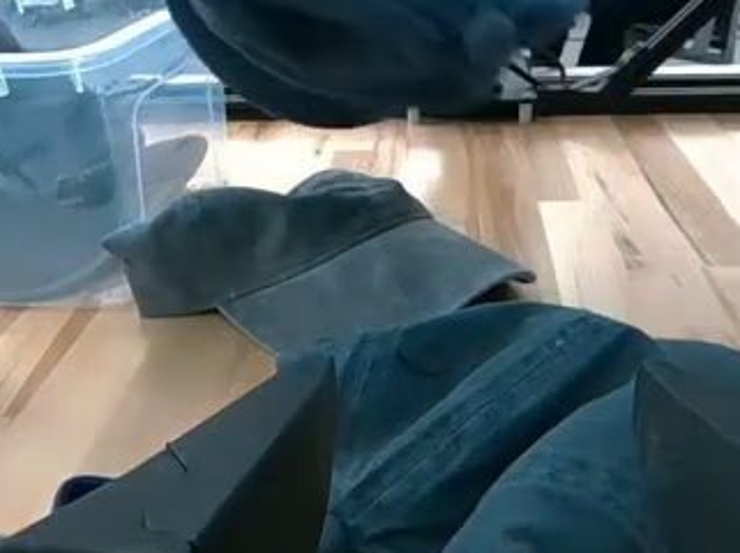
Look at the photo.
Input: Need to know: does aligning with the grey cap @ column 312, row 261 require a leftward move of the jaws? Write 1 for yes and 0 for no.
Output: 1
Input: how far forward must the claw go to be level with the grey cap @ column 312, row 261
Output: Looking down the gripper's axis, the fingertips are behind the grey cap @ column 312, row 261 by 11 inches.
